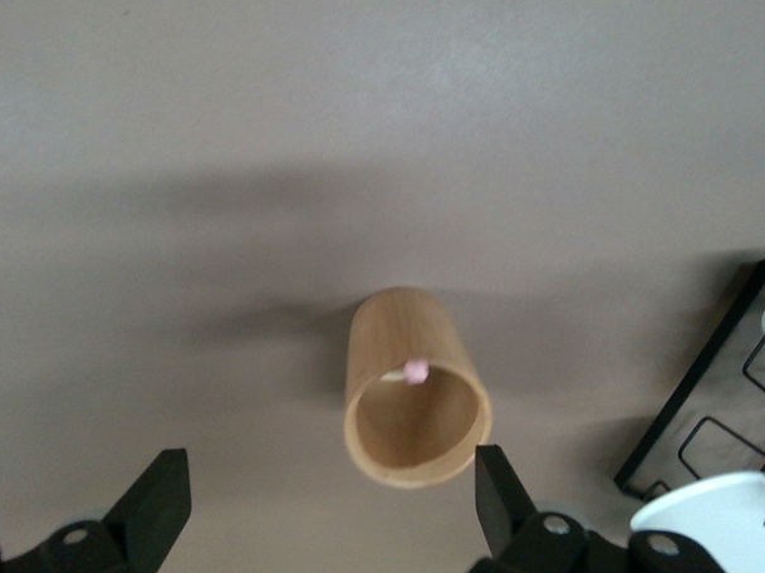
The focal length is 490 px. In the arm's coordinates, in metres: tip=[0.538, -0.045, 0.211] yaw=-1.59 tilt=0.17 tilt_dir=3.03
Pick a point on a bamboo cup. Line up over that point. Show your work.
Bamboo cup: at (411, 436)
Spot straight below the gripper: (353, 271)
Gap right in the image ≈ 0.039 m
Gap up in the image ≈ -0.087 m
Image right, in the arm's axes = (cos(yaw), sin(yaw)) = (cos(-1.59), sin(-1.59)) = (-0.019, -1.000)
Image up, in the arm's axes = (-sin(yaw), cos(yaw)) = (1.000, -0.019)
Move = gap right · image right + gap up · image up = 0.039 · (-0.019, -1.000) + (-0.087) · (1.000, -0.019) = (-0.088, -0.037) m
Goal = tip + move = (0.538, -0.045) + (-0.088, -0.037) = (0.450, -0.082) m
Length of the move = √((-0.088)² + (-0.037)²) = 0.095 m
Lined up before the move (within 0.02 m)? 0.095 ≥ 0.02, so no
